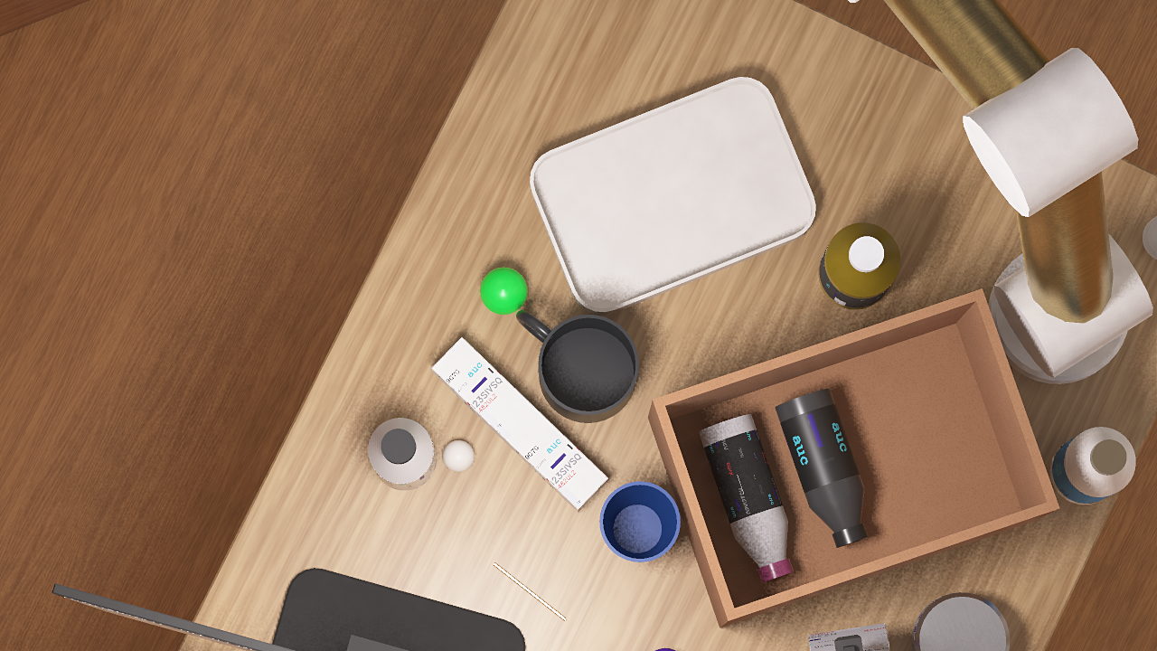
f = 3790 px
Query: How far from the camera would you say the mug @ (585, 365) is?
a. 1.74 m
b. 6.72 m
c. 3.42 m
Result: c
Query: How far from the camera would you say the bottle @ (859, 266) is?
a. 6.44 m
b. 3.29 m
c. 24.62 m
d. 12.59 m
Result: b
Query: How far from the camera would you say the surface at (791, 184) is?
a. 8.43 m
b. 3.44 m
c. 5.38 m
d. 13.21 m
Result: b
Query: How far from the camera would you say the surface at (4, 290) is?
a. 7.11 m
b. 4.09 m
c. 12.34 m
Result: b
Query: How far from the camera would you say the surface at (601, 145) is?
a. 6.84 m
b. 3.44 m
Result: b
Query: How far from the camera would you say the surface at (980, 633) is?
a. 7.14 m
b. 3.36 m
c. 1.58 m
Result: b
